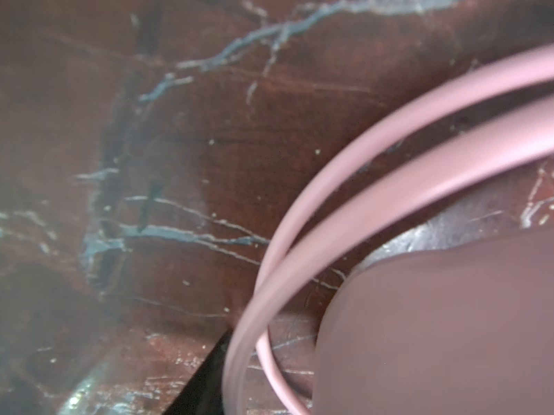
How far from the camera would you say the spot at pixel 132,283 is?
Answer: approx. 8.5 cm
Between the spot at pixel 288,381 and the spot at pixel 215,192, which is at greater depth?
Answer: the spot at pixel 288,381
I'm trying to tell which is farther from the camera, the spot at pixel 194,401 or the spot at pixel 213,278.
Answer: the spot at pixel 213,278
